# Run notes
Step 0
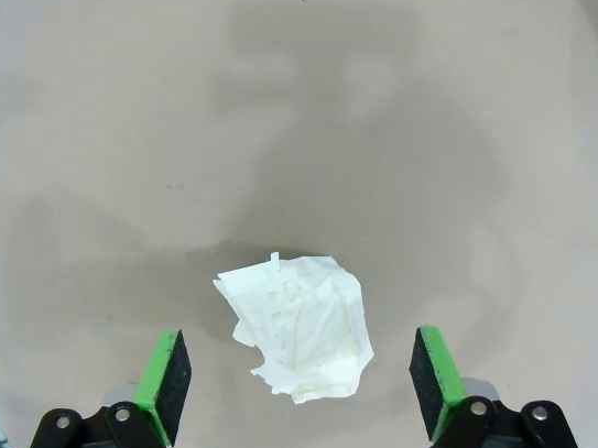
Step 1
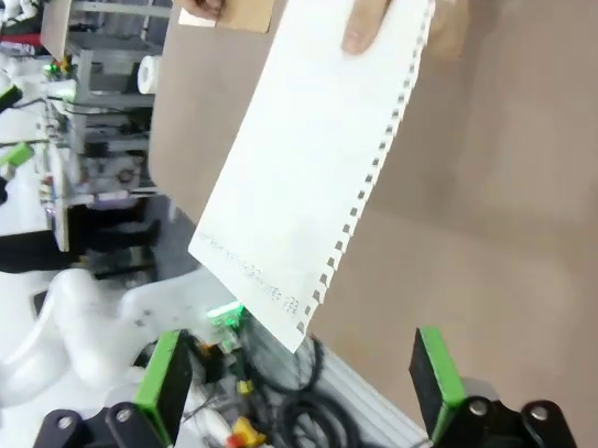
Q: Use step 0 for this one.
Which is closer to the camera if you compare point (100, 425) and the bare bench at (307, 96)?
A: That would be point (100, 425).
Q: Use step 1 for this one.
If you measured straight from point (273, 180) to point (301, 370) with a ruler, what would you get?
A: The distance is about 599 millimeters.
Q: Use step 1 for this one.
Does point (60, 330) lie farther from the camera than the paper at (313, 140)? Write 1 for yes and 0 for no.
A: 1
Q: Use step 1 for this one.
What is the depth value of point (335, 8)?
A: Looks like 243 millimeters.
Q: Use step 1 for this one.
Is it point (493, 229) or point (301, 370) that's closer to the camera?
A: It's point (493, 229).
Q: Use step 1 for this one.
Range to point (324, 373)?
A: About 724 millimeters from the camera.
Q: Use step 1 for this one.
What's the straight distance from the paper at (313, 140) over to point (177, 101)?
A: The distance is about 531 millimeters.
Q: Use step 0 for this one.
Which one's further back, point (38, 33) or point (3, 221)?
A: It would be point (3, 221).
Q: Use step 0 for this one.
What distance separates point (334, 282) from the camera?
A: Somewhere near 157 millimeters.
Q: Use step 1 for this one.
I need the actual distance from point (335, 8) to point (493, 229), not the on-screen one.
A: Estimated: 219 millimeters.
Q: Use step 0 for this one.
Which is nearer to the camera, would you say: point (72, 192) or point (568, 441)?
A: Point (568, 441) is closer.
